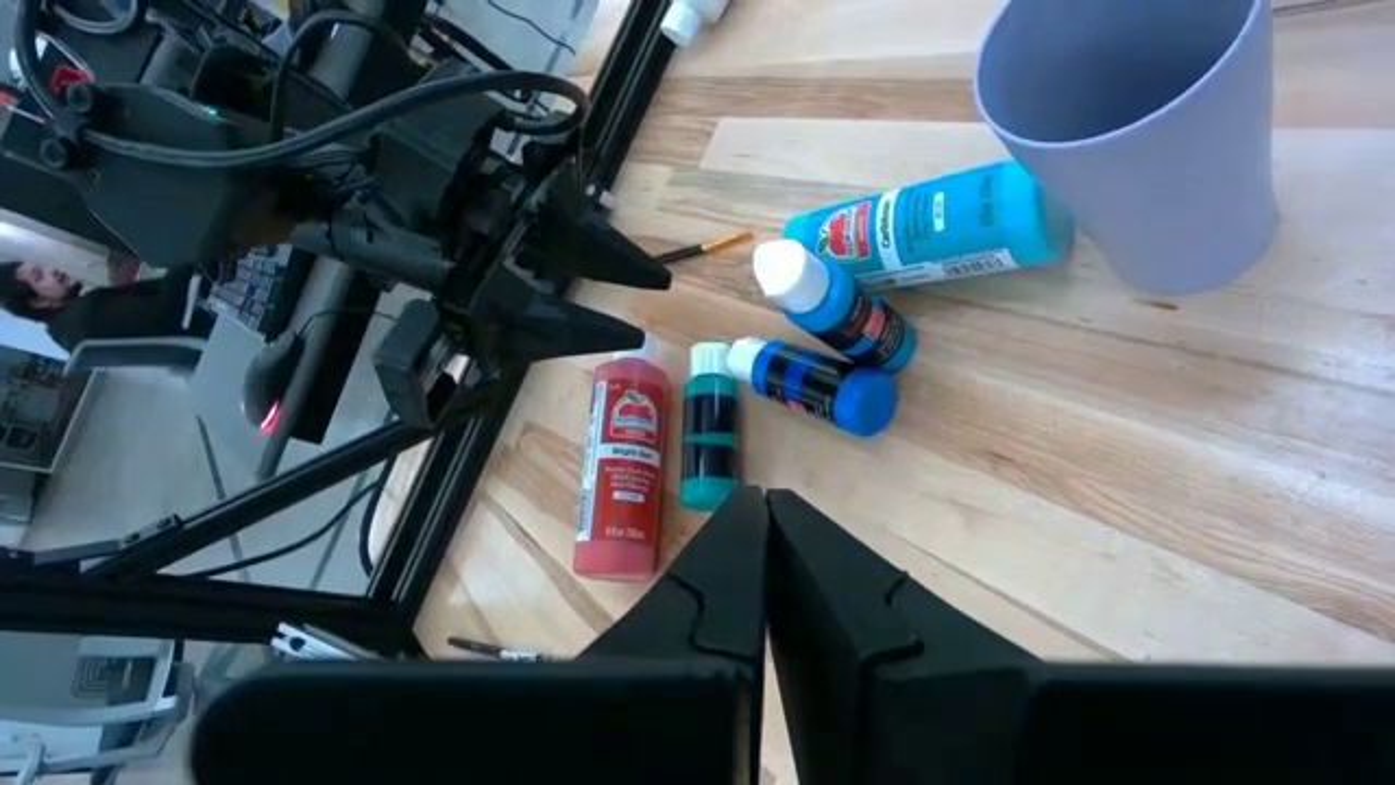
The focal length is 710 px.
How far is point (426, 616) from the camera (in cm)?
61.4
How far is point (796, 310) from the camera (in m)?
0.318
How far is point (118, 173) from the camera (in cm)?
26.2
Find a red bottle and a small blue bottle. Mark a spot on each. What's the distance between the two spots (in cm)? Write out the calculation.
Red bottle: at (622, 472), depth ≈ 43.1 cm
Small blue bottle: at (811, 286), depth ≈ 30.9 cm
Difference across the image ≈ 13.4 cm
Depth difference = 43.1 − 30.9 = 12.2 cm
Total distance = √(difference across the image² + depth difference²) = √(13.4² + 12.2²) = 18.1 cm
